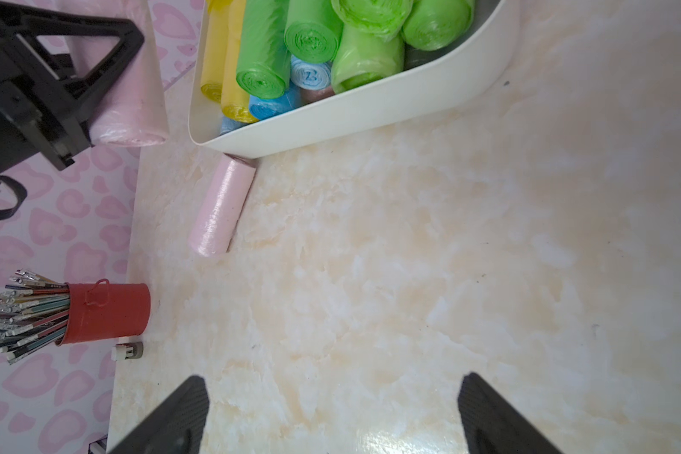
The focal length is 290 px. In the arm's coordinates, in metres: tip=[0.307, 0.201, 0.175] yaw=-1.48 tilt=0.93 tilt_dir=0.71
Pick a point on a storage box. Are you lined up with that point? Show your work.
Storage box: at (429, 89)
Where the gripper would land if lowered vertically: (459, 344)
Offset right in the image ≈ 0.012 m (as if seen from straight overhead; perspective puts the point's pixel left of the landing spot)
Offset up in the image ≈ 0.166 m
Image right, in the arm's axes = (cos(yaw), sin(yaw)) = (cos(-1.48), sin(-1.48)) = (0.091, -0.996)
Image up, in the arm's axes = (-sin(yaw), cos(yaw)) = (0.996, 0.091)
Move = offset right * image right + offset up * image up = 0.012 * (0.091, -0.996) + 0.166 * (0.996, 0.091) = (0.166, 0.003) m
Target = tip + move = (0.307, 0.201) + (0.166, 0.003) = (0.473, 0.204) m
Distance to move = sqrt(0.166^2 + 0.003^2) = 0.166 m
Lined up (within 0.02 m)? 0.166 >= 0.02, so no
